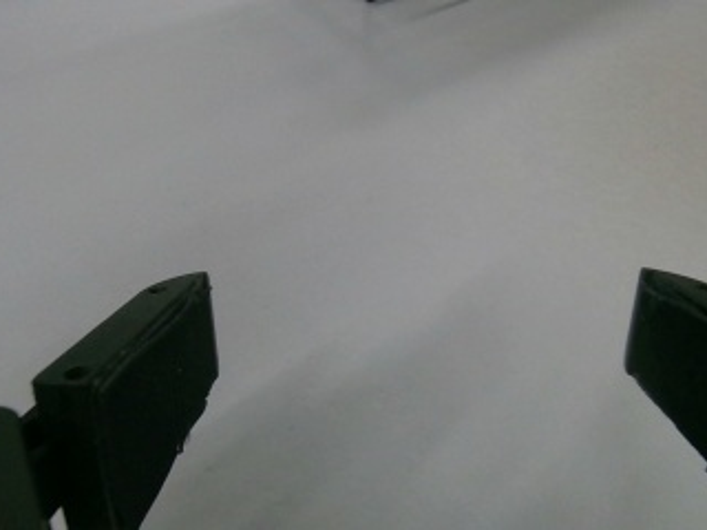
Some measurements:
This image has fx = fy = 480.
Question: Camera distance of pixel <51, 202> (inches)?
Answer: The depth is 6.4 inches.

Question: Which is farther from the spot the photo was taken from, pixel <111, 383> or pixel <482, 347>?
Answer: Pixel <482, 347> is the more distant one.

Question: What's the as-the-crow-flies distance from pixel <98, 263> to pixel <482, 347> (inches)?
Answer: Looks like 4.7 inches.

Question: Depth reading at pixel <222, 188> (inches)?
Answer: About 6.7 inches.

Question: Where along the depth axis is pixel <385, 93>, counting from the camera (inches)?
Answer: About 8.0 inches from the camera.

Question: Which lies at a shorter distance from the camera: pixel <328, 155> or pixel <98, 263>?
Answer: The closer one is pixel <98, 263>.

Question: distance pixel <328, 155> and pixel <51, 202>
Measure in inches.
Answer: They're about 3.8 inches apart.

